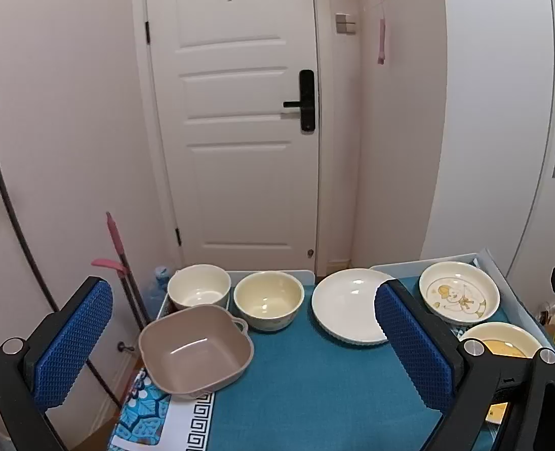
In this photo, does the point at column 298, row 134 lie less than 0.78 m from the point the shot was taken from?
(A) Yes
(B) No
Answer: B
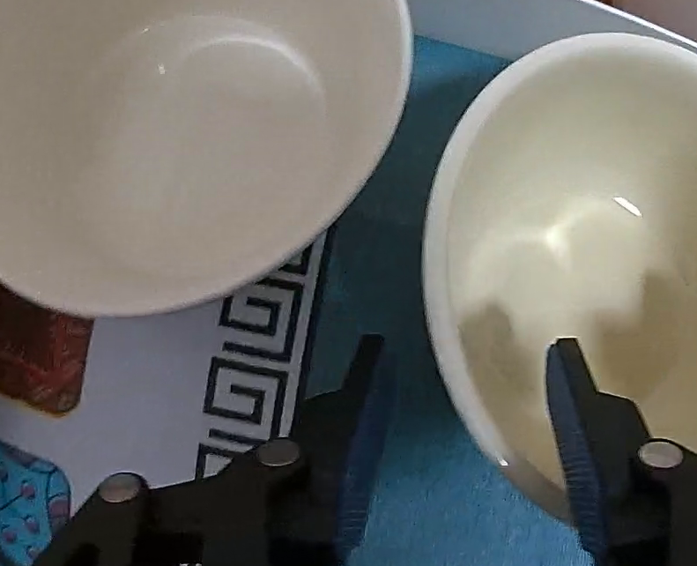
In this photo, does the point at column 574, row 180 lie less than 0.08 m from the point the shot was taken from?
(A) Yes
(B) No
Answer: B
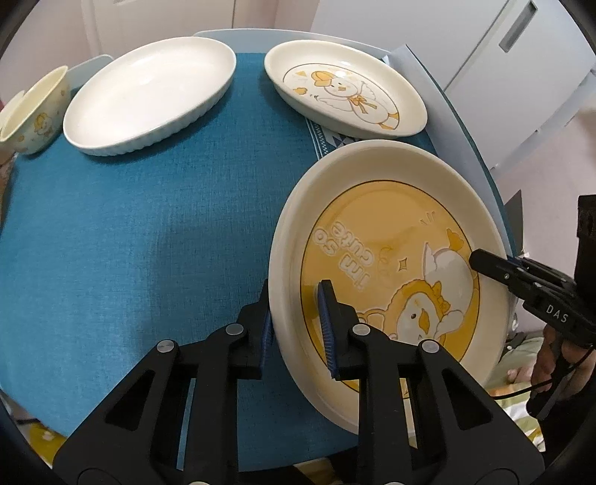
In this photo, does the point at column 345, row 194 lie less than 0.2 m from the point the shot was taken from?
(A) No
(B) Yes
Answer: B
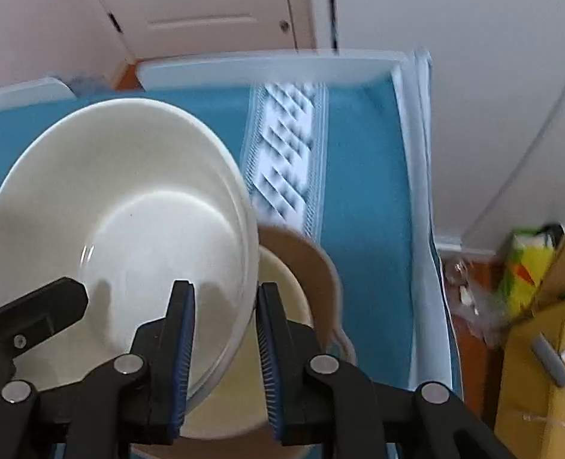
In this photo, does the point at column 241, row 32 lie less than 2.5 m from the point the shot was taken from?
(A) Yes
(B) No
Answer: A
